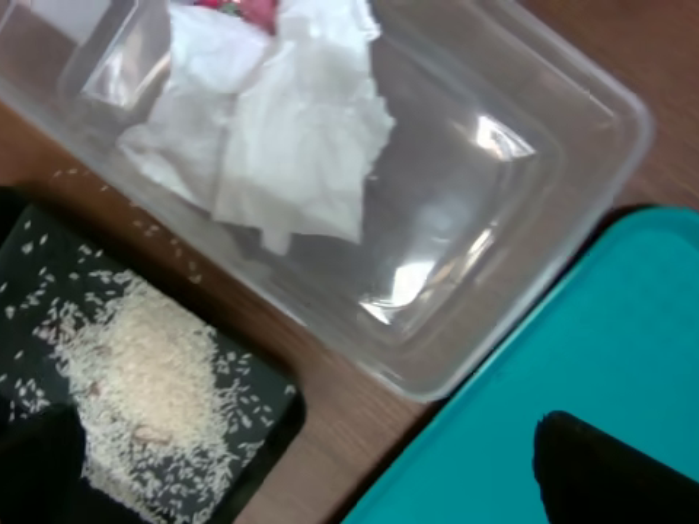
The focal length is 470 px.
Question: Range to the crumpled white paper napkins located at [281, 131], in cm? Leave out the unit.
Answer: 27.6

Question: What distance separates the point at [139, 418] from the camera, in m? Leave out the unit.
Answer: 0.349

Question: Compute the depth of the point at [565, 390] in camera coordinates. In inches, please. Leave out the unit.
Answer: 13.9

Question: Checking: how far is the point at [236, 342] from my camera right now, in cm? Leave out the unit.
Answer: 34.8

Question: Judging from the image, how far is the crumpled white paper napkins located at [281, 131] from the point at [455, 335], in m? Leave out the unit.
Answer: 0.187

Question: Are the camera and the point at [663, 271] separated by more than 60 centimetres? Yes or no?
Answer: no

